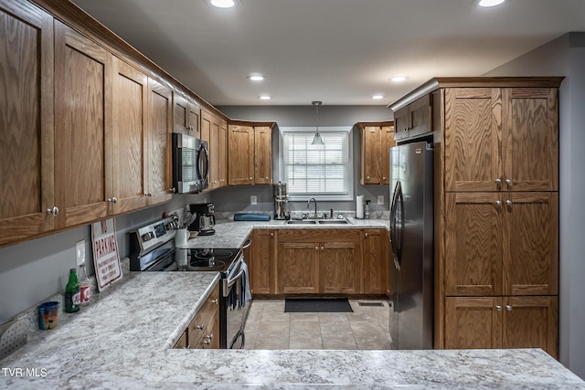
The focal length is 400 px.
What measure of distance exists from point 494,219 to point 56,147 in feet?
8.43

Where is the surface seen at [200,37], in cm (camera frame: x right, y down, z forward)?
(-63, -108, 271)

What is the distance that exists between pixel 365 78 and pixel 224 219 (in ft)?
8.99

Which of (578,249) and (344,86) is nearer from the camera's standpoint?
(578,249)

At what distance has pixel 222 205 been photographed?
5516 millimetres

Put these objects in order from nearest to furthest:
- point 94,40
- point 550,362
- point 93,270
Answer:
point 550,362 → point 94,40 → point 93,270

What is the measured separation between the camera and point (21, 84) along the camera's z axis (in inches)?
47.4

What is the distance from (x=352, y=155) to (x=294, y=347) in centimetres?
288

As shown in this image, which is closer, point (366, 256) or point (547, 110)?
point (547, 110)

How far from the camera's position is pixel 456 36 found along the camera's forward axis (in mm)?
2740

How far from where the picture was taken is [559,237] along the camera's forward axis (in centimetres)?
271

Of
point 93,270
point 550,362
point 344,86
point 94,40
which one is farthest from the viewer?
point 344,86

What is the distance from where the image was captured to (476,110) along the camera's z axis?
265 cm

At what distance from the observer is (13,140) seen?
1171 mm

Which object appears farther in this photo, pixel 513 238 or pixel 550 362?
pixel 513 238

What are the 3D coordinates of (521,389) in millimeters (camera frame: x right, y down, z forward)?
(616, 524, 1064)

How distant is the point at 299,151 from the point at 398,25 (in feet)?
10.3

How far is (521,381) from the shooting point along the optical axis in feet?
3.66

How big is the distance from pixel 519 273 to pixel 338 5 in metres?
2.11

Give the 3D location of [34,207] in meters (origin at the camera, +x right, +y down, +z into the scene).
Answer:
(-0.82, 0.04, 1.26)

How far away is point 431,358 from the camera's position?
4.21 feet

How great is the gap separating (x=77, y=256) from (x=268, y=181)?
327 centimetres

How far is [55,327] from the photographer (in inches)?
65.8
